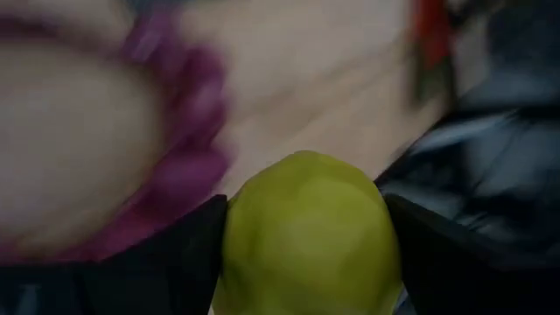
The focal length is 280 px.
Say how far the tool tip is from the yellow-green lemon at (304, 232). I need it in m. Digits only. 0.029
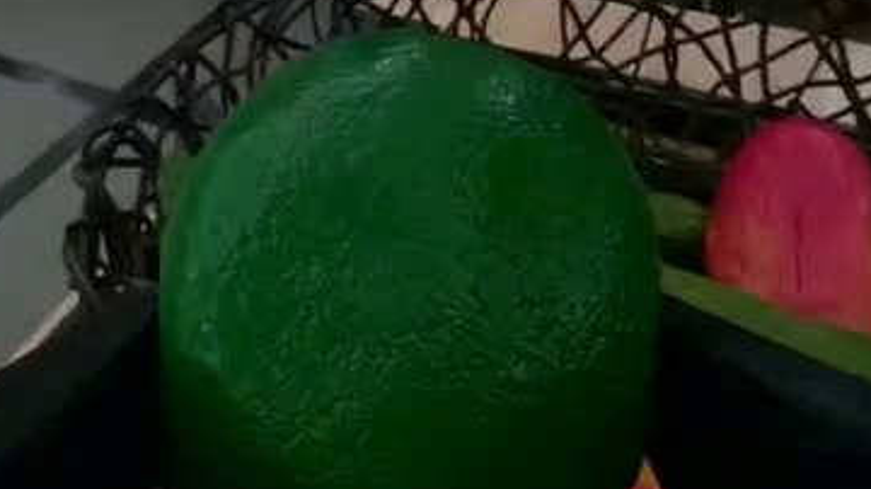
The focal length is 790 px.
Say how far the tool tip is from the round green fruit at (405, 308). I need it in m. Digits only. 0.031
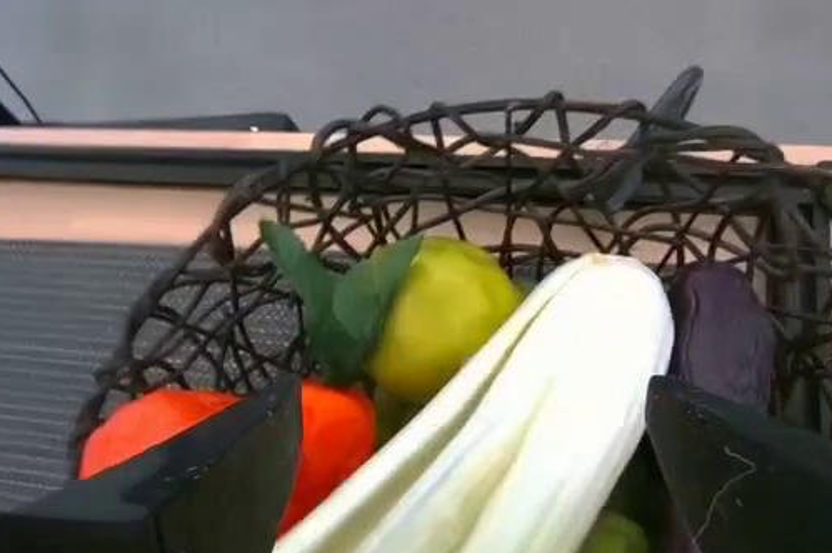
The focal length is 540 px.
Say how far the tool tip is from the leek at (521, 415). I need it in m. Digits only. 0.044
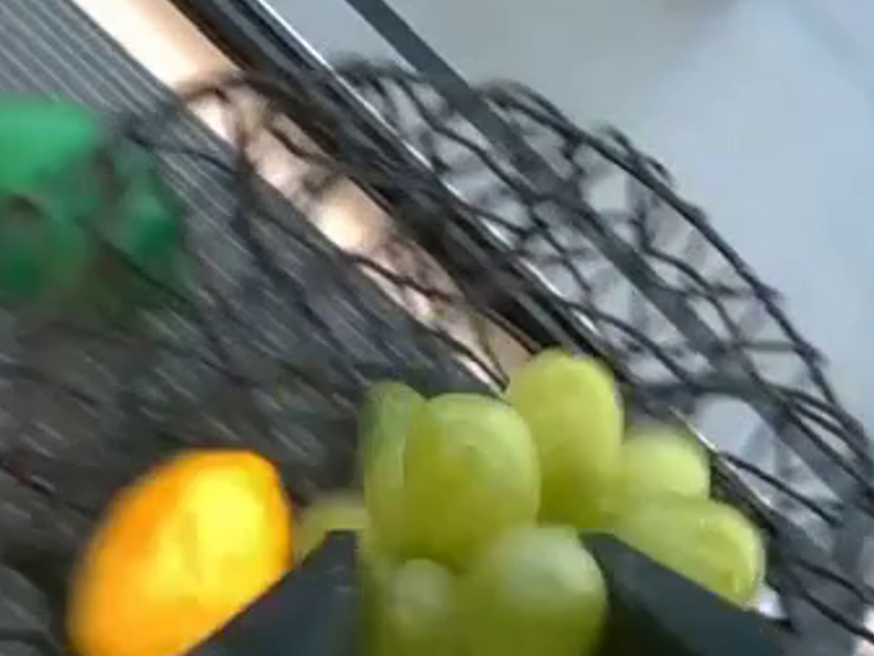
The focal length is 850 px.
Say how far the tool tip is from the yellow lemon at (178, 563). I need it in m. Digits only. 0.148
